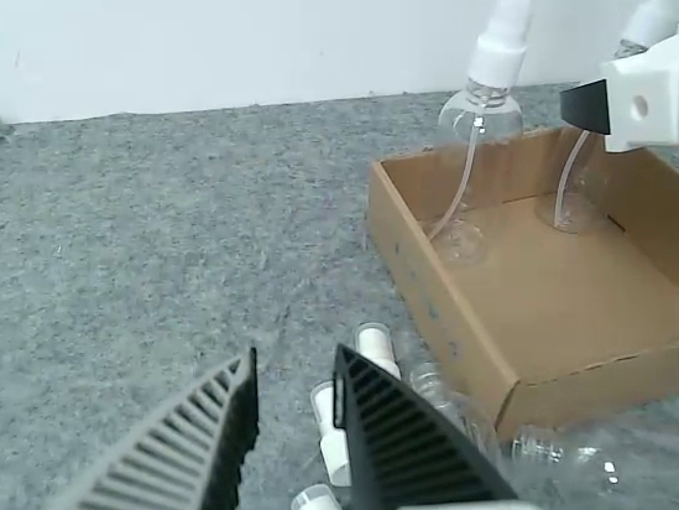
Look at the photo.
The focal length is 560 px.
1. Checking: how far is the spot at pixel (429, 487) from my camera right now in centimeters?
~8.7 cm
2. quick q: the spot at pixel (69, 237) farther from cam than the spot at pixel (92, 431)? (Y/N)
Y
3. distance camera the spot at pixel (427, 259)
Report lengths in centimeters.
~26.2 cm
